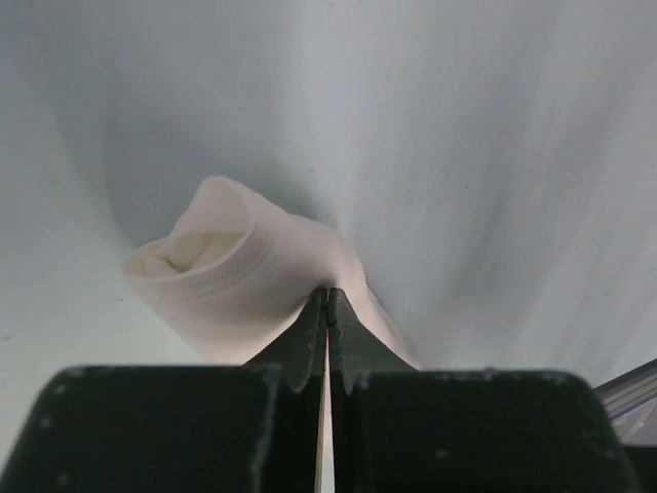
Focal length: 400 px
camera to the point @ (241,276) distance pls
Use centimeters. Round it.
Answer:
13 cm.
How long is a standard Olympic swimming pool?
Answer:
A standard Olympic swimming pool is 50 metres long.
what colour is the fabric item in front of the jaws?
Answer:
Off-white, slightly pinkish
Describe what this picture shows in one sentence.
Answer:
A wrist camera view of dark gripper jaws over a pale, ribbed fabric item with a folded open end, lying on a light, smooth surface.
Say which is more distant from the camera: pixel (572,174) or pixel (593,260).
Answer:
Pixel (593,260).
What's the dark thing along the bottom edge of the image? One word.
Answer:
Gripper
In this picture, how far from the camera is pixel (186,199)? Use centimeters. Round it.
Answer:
14 cm.
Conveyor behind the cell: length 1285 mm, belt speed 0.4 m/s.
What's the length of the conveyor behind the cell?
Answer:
The conveyor is 1285 mm long.
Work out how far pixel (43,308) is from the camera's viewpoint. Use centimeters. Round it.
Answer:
14 cm.
